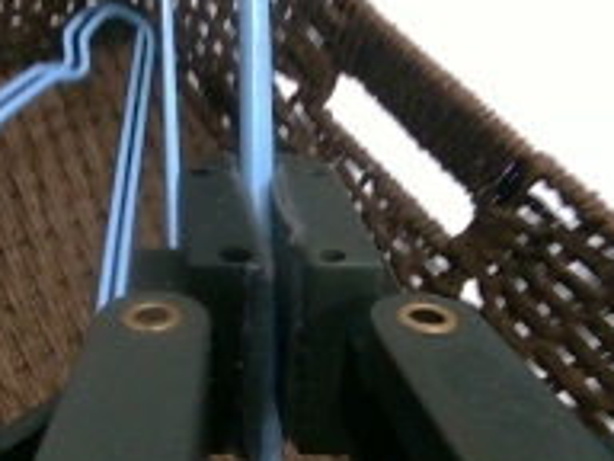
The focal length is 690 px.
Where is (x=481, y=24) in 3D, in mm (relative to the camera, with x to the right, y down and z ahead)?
(111, -134, 485)

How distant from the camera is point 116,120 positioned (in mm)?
332

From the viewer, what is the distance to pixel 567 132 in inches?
17.21

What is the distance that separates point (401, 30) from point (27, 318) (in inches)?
6.89

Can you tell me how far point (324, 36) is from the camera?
0.275 m

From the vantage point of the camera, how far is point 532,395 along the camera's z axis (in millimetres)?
71

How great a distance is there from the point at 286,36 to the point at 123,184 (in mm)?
95

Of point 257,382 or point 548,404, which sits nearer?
point 548,404

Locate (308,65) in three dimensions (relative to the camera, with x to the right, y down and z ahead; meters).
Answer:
(-0.001, -0.066, 0.286)

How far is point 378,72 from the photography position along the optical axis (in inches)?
10.31

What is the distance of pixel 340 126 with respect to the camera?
0.952 feet

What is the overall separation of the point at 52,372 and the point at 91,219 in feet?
0.246

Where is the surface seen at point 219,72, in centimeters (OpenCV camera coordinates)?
(-4.3, -7.5, 33.0)

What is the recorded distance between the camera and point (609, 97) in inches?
18.62

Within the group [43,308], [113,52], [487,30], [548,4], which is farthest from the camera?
[548,4]

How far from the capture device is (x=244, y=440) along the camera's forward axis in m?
0.092

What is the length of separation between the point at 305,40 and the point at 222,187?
18.8 centimetres

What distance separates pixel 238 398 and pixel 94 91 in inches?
11.14

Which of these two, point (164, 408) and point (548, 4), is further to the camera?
point (548, 4)

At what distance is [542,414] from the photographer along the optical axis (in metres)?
0.068

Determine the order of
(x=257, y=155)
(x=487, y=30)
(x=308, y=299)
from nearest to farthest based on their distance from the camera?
(x=308, y=299)
(x=257, y=155)
(x=487, y=30)

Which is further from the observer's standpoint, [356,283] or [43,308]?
[43,308]
